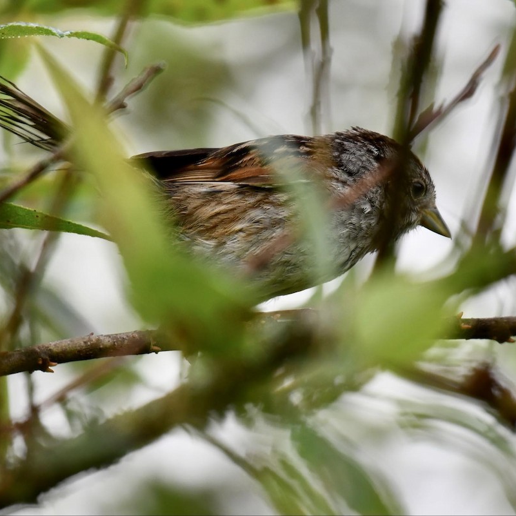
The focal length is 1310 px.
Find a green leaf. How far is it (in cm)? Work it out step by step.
Pixel: (151, 237)
Opposite edges: (42, 54), (220, 346)
Apparent size = sqrt((220 - 42)^2 + (346 - 54)^2) = 342 px
Physical size ≈ 6.9 cm
Distance = focal length * physical size / apparent size = 1310 * 6.9 / 342 = 26.4 cm
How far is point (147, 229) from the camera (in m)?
0.262
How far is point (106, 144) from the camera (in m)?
0.258
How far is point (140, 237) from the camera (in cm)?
26.1
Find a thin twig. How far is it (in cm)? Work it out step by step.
Pixel: (459, 98)
Opposite edges: (409, 138), (498, 49)
Apparent size = sqrt((498 - 409)^2 + (138 - 49)^2) = 126 px
Physical size ≈ 3.3 cm
Distance = focal length * physical size / apparent size = 1310 * 3.3 / 126 = 34.3 cm
